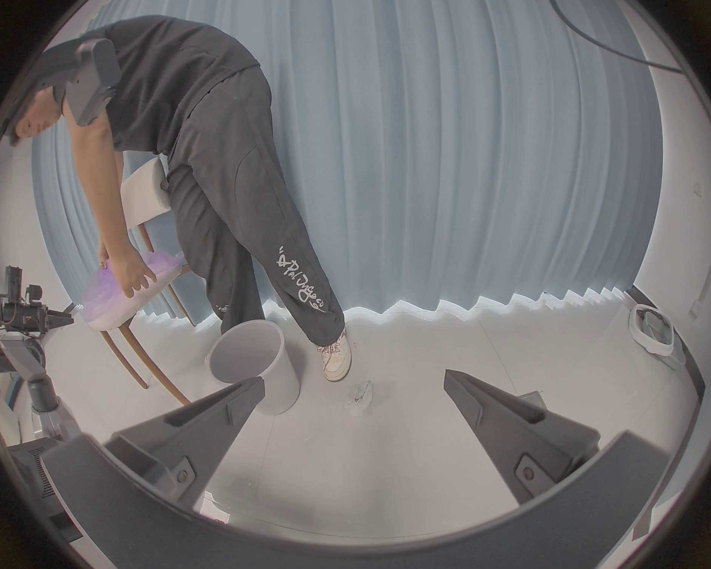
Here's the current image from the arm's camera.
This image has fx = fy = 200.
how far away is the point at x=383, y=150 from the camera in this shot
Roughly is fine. around 48 cm
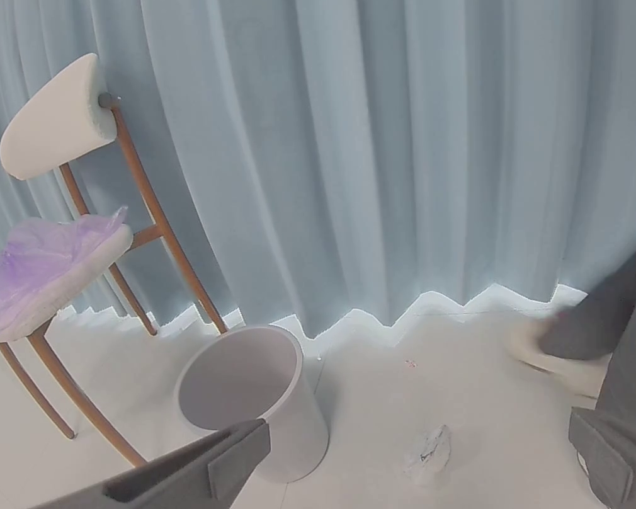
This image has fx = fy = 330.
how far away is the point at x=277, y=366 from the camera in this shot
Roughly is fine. around 61 cm
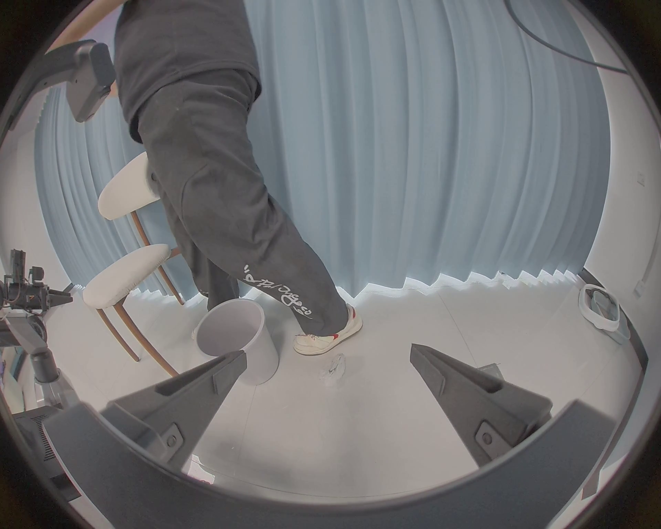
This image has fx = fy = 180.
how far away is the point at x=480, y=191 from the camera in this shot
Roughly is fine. around 56 cm
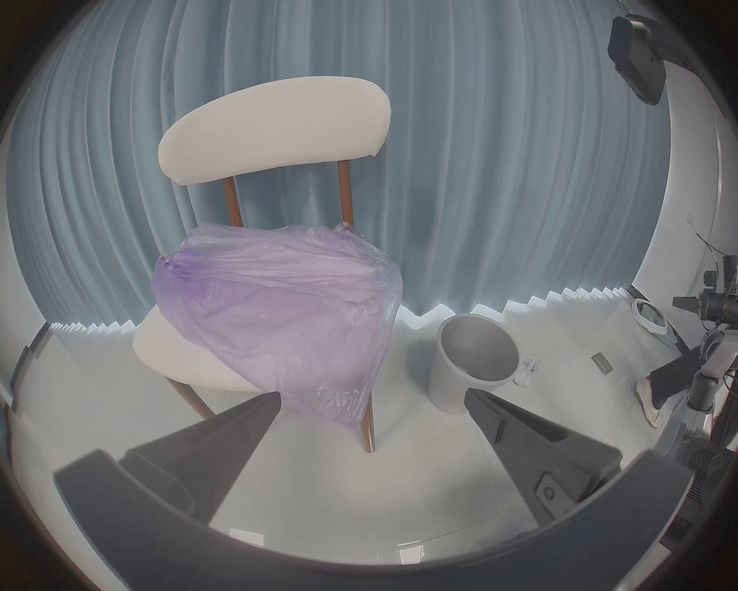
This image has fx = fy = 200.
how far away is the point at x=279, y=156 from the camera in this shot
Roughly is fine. around 34 cm
